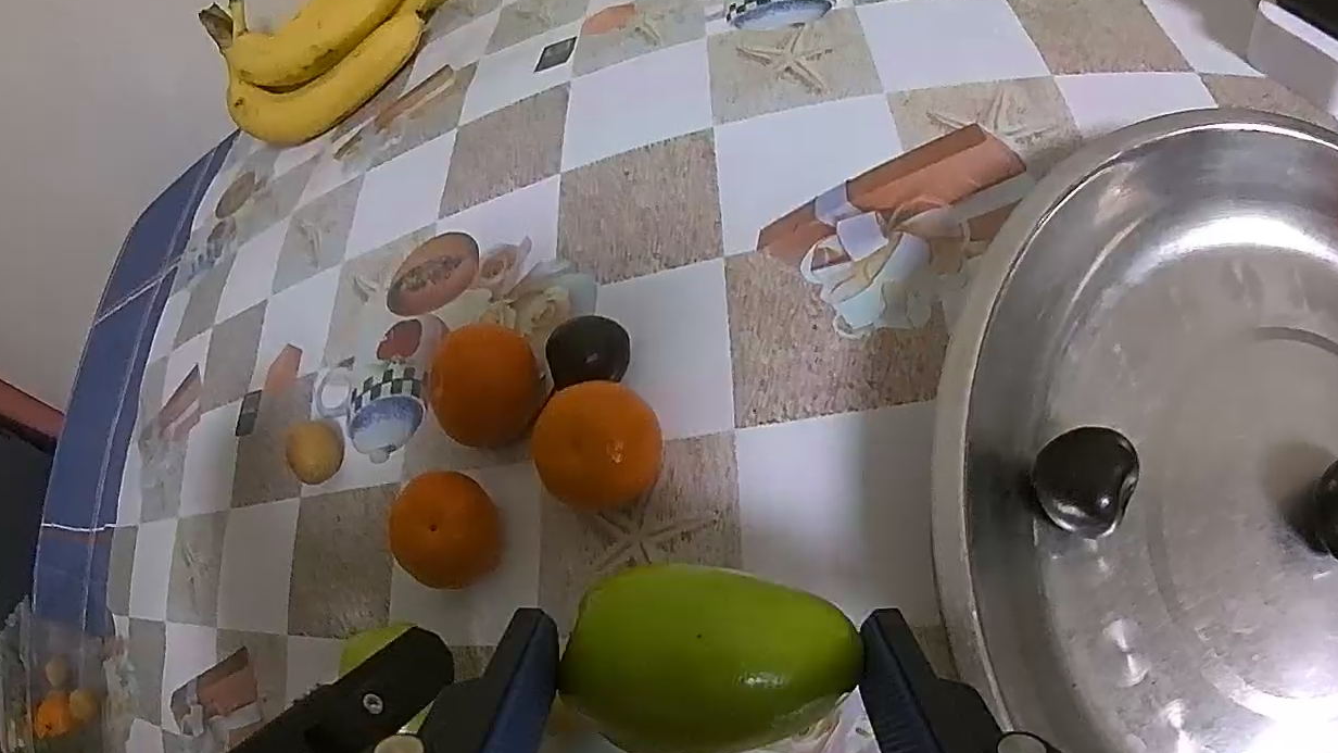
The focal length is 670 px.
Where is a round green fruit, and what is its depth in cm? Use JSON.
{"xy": [683, 659], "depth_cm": 10.6}
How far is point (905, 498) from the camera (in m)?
0.173
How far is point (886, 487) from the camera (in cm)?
17.6
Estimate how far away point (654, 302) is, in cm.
22.0
